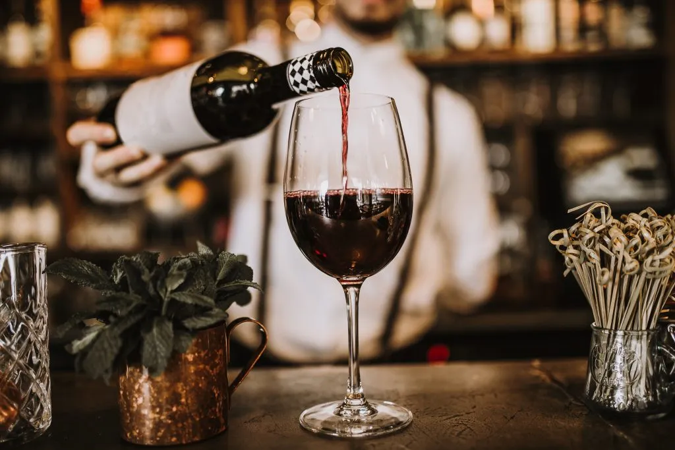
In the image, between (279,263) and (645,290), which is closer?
(645,290)

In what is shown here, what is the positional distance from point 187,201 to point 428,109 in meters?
1.29

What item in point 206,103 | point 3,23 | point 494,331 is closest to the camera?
point 206,103

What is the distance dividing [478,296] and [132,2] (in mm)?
2038

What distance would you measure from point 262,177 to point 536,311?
1.19m

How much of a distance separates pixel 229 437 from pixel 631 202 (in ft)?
8.21

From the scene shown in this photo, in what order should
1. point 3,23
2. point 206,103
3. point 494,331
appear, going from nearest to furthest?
point 206,103 < point 494,331 < point 3,23

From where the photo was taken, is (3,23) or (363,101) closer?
(363,101)

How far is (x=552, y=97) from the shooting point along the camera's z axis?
2938 millimetres

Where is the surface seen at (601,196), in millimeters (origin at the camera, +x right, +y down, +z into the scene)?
(1097, -118, 2826)

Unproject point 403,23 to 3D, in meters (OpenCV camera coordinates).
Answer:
(0.27, -0.84, 2.81)

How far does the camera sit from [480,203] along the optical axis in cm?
223

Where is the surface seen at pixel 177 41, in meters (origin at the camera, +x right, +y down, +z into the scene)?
(-0.68, -0.79, 2.91)

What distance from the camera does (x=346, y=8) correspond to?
212cm

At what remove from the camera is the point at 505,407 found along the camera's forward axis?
76 cm

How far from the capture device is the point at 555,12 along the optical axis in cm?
286

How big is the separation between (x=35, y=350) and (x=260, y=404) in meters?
0.26

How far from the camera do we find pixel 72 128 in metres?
1.20

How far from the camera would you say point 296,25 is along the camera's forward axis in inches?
114

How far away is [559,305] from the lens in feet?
9.21

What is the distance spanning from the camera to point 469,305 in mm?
2301

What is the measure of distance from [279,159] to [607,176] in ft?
5.07
